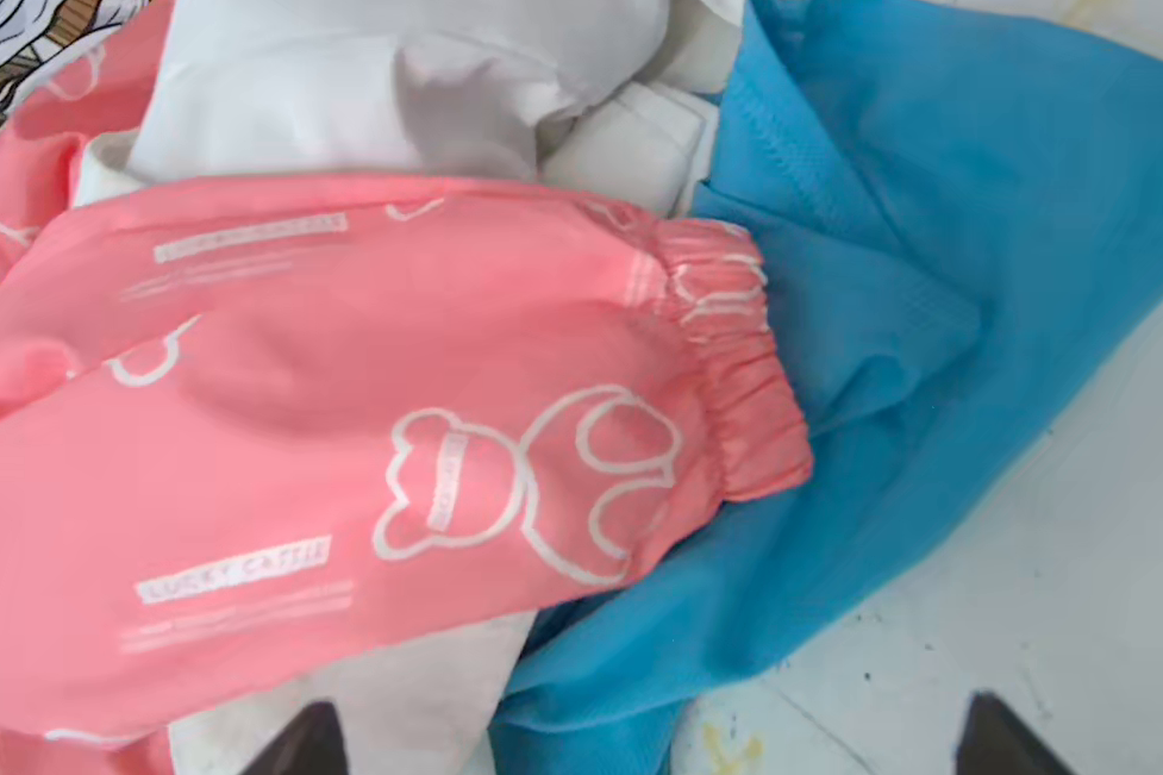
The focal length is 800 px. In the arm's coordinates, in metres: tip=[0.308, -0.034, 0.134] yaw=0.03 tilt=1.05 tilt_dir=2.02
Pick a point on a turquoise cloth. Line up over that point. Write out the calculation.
Turquoise cloth: at (954, 222)
Going straight down, the gripper lands at: (959, 717)
Offset right in the image: about 0.021 m
Offset up in the image: about 0.112 m
Image right, in the arm's axes = (cos(yaw), sin(yaw)) = (cos(0.03), sin(0.03)) = (1.000, 0.030)
Image up, in the arm's axes = (-sin(yaw), cos(yaw)) = (-0.030, 1.000)
Move = offset right * image right + offset up * image up = 0.021 * (1.000, 0.030) + 0.112 * (-0.030, 1.000) = (0.018, 0.113) m
Goal = tip + move = (0.308, -0.034) + (0.018, 0.113) = (0.326, 0.079) m
Length of the move = sqrt(0.018^2 + 0.113^2) = 0.114 m
Lined up to begin with (within 0.02 m)? 0.114 >= 0.02, so no
